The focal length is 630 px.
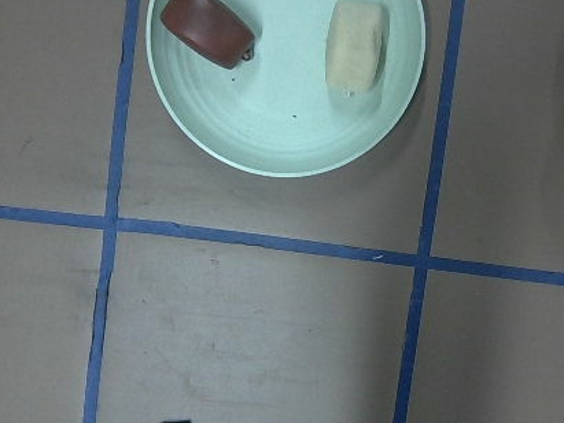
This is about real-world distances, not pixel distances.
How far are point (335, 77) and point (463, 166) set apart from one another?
4.71 inches

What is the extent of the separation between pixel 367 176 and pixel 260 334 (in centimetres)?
14.8

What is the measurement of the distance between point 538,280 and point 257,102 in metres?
0.26

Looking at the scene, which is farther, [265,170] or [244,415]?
[244,415]

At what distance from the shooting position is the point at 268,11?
474 millimetres

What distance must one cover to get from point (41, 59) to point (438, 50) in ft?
0.98

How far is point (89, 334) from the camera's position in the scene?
510 mm

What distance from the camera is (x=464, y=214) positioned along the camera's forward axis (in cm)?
47.8

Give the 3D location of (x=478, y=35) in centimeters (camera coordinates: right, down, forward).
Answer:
(14.8, -13.3, 46.6)

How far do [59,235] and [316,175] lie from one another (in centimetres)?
20.3

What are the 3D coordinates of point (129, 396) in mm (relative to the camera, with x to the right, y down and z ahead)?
(-118, 144, 511)

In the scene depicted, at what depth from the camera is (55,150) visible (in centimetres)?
50.0

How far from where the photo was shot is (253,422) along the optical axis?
0.51 m

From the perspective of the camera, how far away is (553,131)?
0.47 meters

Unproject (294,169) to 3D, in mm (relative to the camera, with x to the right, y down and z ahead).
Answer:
(9, -31, 468)

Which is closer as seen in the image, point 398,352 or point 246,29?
point 246,29

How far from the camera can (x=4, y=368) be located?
51.8cm

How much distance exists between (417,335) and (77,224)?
276mm

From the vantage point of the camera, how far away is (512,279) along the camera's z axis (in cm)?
47.9

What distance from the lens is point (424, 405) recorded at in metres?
0.49
